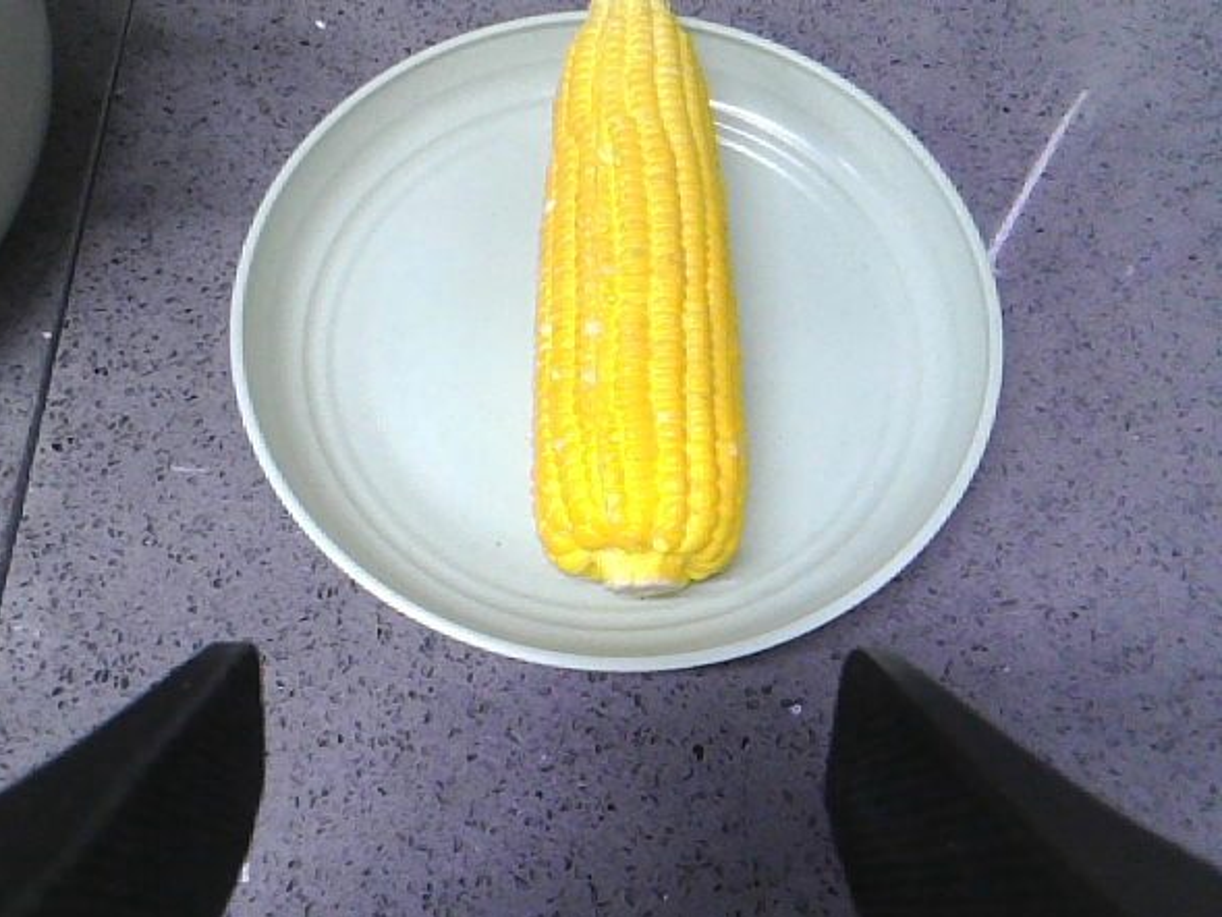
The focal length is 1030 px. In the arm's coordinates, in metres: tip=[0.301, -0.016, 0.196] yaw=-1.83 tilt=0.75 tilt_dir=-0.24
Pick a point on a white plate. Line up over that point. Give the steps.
White plate: pixel (384, 285)
Going straight down, the gripper lands at: (553, 797)
Gap right in the picture ≈ -0.049 m
Gap up in the picture ≈ 0.136 m
Picture right, in the arm's axes = (cos(yaw), sin(yaw)) = (cos(-1.83), sin(-1.83)) = (-0.256, -0.967)
Picture up, in the arm's axes = (-sin(yaw), cos(yaw)) = (0.967, -0.256)
Move = gap right · picture right + gap up · picture up = -0.049 · (-0.256, -0.967) + 0.136 · (0.967, -0.256) = (0.144, 0.013) m
Goal = tip + move = (0.301, -0.016) + (0.144, 0.013) = (0.445, -0.003) m
Length of the move = √(0.144² + 0.013²) = 0.145 m
Lined up already (within 0.02 m)? 0.145 ≥ 0.02, so no
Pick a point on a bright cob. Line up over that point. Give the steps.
Bright cob: pixel (637, 368)
Going straight down, the gripper lands at: (553, 797)
Gap right in the picture ≈ 0.018 m
Gap up in the picture ≈ 0.090 m
Picture right, in the arm's axes = (cos(yaw), sin(yaw)) = (cos(-1.83), sin(-1.83)) = (-0.256, -0.967)
Picture up, in the arm's axes = (-sin(yaw), cos(yaw)) = (0.967, -0.256)
Move = gap right · picture right + gap up · picture up = 0.018 · (-0.256, -0.967) + 0.090 · (0.967, -0.256) = (0.082, -0.040) m
Goal = tip + move = (0.301, -0.016) + (0.082, -0.040) = (0.383, -0.056) m
Length of the move = √(0.082² + (-0.040)²) = 0.091 m
Lined up already (within 0.02 m)? 0.091 ≥ 0.02, so no
